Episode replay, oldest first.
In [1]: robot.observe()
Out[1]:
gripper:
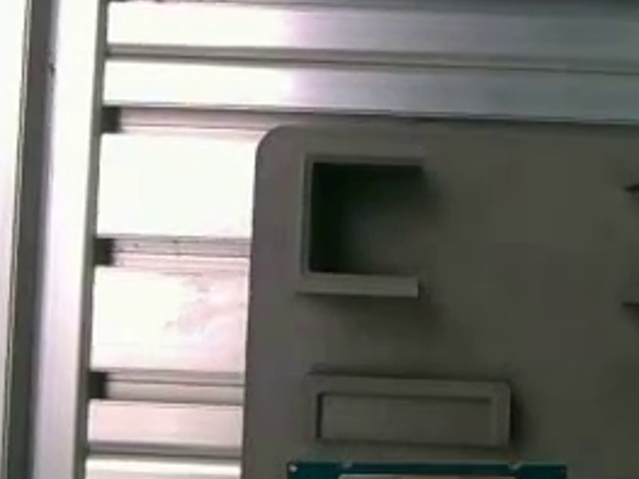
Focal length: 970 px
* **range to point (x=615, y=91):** 28.6 centimetres
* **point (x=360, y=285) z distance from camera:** 24.3 centimetres
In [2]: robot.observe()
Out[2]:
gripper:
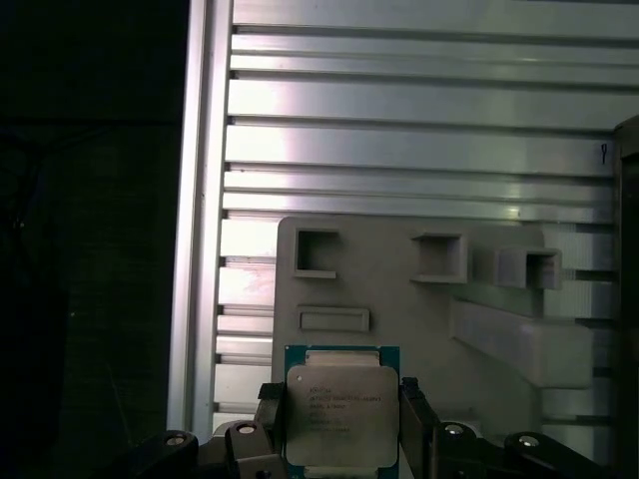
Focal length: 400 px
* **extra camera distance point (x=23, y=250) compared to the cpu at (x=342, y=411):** 98.5 centimetres
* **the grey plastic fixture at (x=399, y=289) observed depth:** 32.1 centimetres
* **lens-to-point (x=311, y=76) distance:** 33.7 centimetres
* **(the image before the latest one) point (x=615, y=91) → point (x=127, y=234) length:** 15.3 centimetres
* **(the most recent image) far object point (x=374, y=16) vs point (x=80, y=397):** point (x=80, y=397)
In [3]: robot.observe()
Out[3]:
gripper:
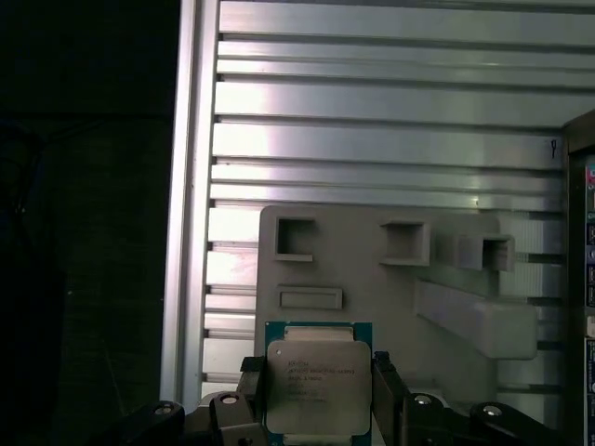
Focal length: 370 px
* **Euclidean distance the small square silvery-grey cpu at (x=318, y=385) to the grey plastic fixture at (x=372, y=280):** 19.3 centimetres
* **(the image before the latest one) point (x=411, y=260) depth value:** 32.2 centimetres
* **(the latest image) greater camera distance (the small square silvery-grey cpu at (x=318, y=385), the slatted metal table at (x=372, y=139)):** the slatted metal table
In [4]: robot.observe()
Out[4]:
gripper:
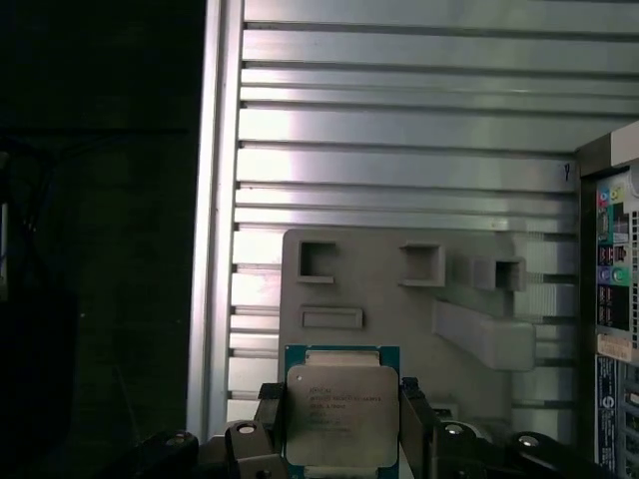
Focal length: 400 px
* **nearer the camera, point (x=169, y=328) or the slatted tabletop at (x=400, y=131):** the slatted tabletop at (x=400, y=131)
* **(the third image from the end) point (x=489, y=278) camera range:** 32.2 centimetres
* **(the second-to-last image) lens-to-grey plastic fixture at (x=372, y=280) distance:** 33.2 centimetres
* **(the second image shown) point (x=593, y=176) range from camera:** 33.3 centimetres
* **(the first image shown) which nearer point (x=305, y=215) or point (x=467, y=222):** point (x=305, y=215)
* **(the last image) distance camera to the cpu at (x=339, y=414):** 14.9 centimetres
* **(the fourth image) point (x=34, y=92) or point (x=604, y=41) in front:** point (x=604, y=41)
